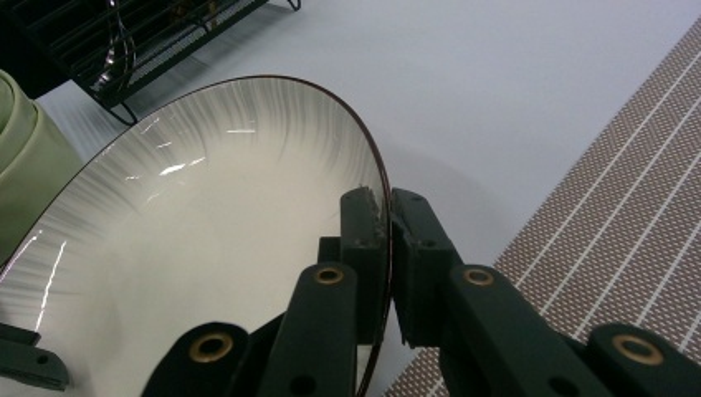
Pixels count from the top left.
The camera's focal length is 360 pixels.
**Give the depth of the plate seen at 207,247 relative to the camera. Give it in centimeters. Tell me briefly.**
In this image, the depth of the plate seen at 207,247 is roughly 17.2 cm.

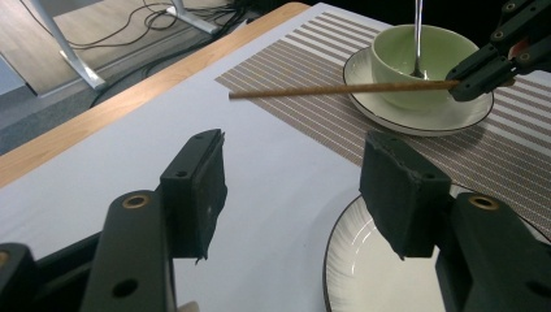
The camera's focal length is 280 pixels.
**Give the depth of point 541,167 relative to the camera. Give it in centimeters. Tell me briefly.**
In this image, the depth of point 541,167 is roughly 30.4 cm.

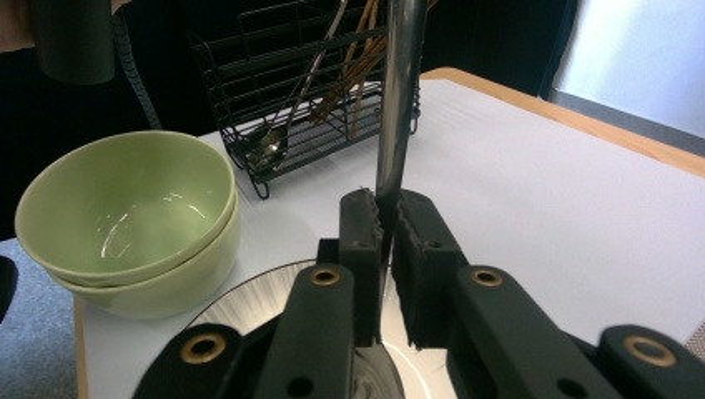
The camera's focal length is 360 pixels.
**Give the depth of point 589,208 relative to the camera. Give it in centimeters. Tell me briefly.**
In this image, the depth of point 589,208 is roughly 31.2 cm.

